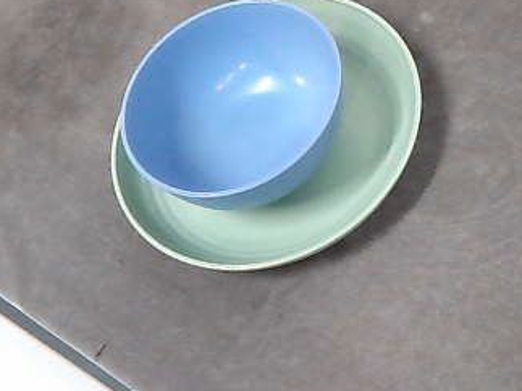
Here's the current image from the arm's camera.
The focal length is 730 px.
Tell me the width of the blue bowl at x=233, y=97 in the real world.
0.121 m

How far is the blue bowl at x=233, y=97 located from the green plate at x=380, y=105?
0.096 m

